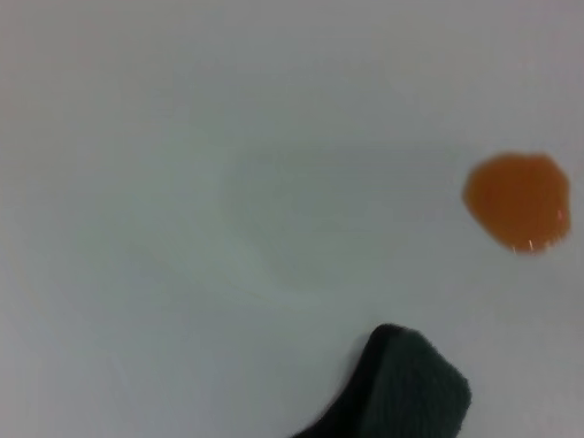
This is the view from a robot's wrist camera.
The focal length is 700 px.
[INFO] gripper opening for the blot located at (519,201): 4.0 cm
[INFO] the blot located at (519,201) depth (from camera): 26.6 cm
